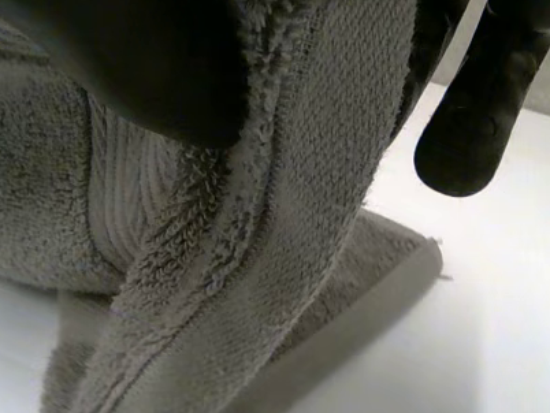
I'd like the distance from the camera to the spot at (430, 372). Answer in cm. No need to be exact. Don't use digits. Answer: Twenty-two centimetres
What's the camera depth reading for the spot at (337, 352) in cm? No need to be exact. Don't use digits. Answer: Twenty-two centimetres
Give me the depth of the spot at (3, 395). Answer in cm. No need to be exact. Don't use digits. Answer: Eighteen centimetres
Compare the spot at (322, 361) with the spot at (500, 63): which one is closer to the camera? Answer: The spot at (500, 63)
